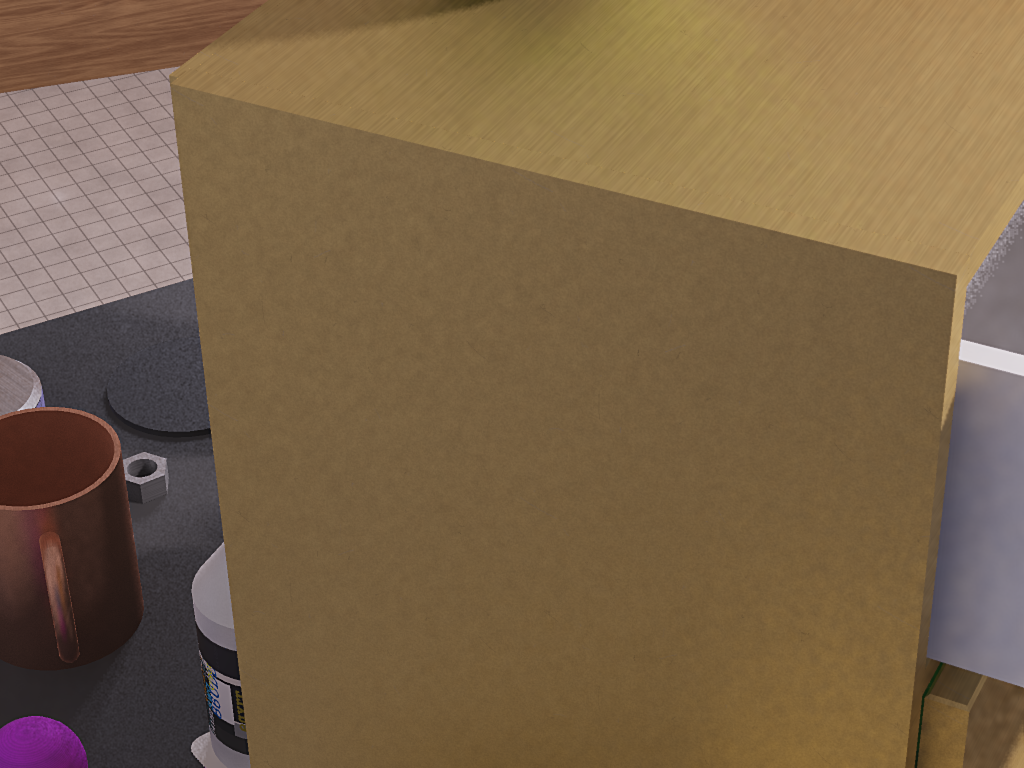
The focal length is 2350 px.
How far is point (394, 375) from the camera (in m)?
0.617
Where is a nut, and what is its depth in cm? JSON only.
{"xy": [146, 477], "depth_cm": 128.3}
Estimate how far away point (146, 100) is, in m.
3.495
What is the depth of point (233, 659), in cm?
106.9
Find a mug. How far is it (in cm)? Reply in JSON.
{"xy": [64, 543], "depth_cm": 113.5}
